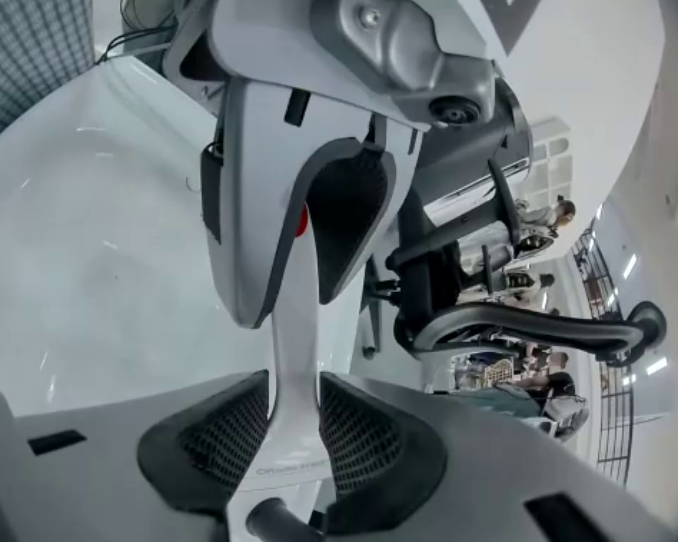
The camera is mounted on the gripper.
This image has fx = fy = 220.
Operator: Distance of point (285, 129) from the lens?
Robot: 2.6 inches
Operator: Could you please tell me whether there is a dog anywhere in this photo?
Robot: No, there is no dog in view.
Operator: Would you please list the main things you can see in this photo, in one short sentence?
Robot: I can see two grey and black grippers, a long white object, a white table surface, a black office chair, and some people in the background.
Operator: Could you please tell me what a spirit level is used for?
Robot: Checking whether a surface is level
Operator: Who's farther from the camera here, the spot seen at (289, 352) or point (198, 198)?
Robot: point (198, 198)
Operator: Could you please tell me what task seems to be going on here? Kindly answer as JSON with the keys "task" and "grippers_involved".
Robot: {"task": "holding or passing a long white object between two grippers", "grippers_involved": 2}
